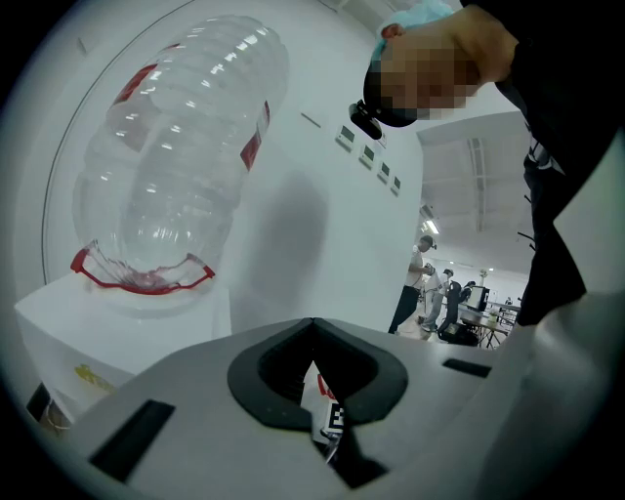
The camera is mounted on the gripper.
[request] How far is pixel x=291, y=286 from where the picture was taken? In millimetres, please.
[reply] about 434 millimetres
[request] What's the z-distance of pixel x=443, y=243 from the camera? In millimetres, please.
[reply] about 5015 millimetres
[request] how far pixel x=177, y=277 from pixel x=342, y=302
In millimetres, please.
[reply] about 536 millimetres
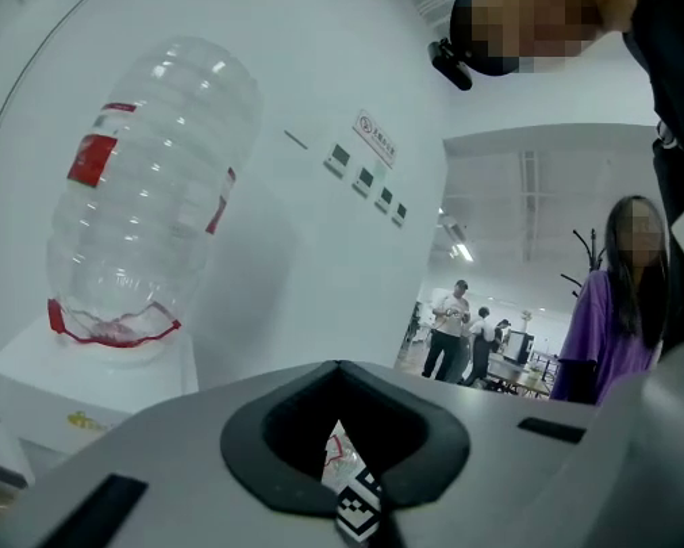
[request] How far is pixel x=491, y=115 from where the picture was taken? In millimetres, please.
[reply] about 894 millimetres
[request] What's the z-distance of pixel x=307, y=161 from the camera? In millimetres, please.
[reply] about 537 millimetres
[request] how far pixel x=221, y=329 from pixel x=483, y=361
In millimetres, please.
[reply] about 2619 millimetres
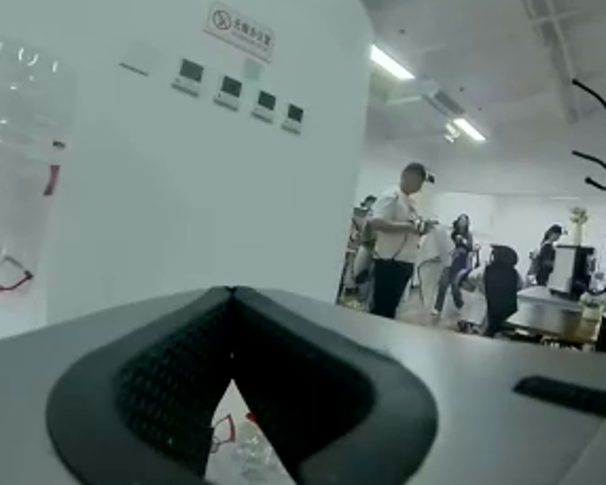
[request] How far is pixel x=280, y=198 from where the picture was taken? In millimetres, please.
[reply] about 1034 millimetres
[request] What's the z-distance of pixel x=5, y=162 from the camera? In millimetres, please.
[reply] about 335 millimetres
[request] how far pixel x=200, y=94 from pixel x=77, y=229
In millimetres, please.
[reply] about 476 millimetres
